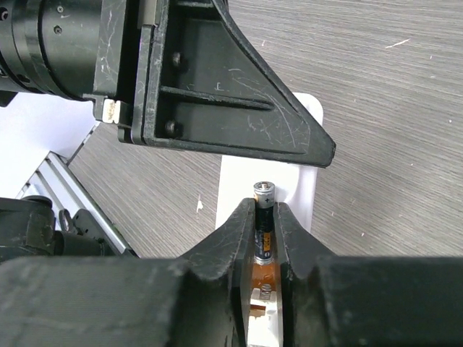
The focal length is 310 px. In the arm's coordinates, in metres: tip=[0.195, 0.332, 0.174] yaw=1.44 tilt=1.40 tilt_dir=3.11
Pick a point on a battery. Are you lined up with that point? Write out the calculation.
Battery: at (262, 187)
Spot straight below the gripper: (263, 209)
Gap right in the picture ≈ 0.004 m
Gap up in the picture ≈ 0.007 m
Picture right, in the arm's axes = (cos(yaw), sin(yaw)) = (cos(1.44), sin(1.44)) = (0.130, 0.991)
Picture up, in the arm's axes = (-sin(yaw), cos(yaw)) = (-0.991, 0.130)
Move = gap right × picture right + gap up × picture up = 0.004 × (0.130, 0.991) + 0.007 × (-0.991, 0.130) = (-0.006, 0.005) m
New position = tip + move = (0.195, 0.332) + (-0.006, 0.005) = (0.189, 0.337) m
Distance to move = √((-0.006)² + 0.005²) = 0.008 m
Lined up (within 0.02 m)? 0.008 < 0.02, so yes
